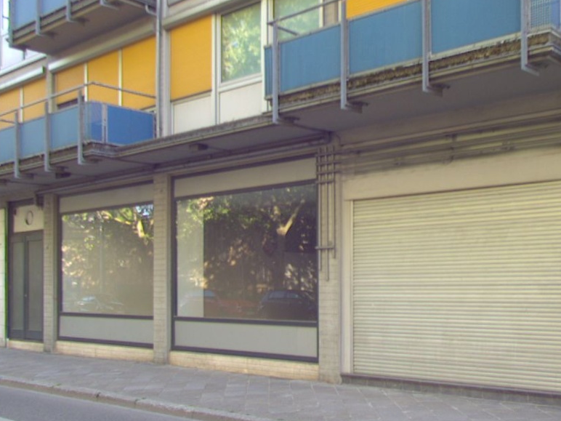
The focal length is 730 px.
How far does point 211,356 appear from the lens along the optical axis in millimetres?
12256

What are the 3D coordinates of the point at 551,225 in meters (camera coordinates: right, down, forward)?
(3.16, 0.18, 8.36)

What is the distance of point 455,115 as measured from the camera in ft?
30.3

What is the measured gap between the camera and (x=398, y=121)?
9842 mm

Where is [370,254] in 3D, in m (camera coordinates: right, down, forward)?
(1.28, 0.61, 10.14)

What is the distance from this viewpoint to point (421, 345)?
31.2 ft

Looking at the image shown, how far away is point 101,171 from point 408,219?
22.4ft

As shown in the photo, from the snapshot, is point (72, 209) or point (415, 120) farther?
point (72, 209)

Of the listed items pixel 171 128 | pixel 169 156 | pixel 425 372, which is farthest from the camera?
pixel 171 128

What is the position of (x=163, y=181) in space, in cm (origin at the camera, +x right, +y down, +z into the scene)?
(-212, -49, 1336)

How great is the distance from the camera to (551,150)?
8394mm

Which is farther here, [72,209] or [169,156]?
[72,209]

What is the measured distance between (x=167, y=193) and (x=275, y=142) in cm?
285

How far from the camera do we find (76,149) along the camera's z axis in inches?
507

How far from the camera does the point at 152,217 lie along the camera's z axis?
16402 millimetres

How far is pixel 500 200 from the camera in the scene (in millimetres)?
8848

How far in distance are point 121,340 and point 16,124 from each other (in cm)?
449

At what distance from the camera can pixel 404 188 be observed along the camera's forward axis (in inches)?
386

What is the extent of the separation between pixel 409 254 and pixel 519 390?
7.54ft

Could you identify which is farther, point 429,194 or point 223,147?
point 223,147

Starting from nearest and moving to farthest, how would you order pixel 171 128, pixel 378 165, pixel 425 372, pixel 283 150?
pixel 425 372 → pixel 378 165 → pixel 283 150 → pixel 171 128

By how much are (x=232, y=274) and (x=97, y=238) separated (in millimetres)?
4223

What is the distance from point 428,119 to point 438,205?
1086 millimetres
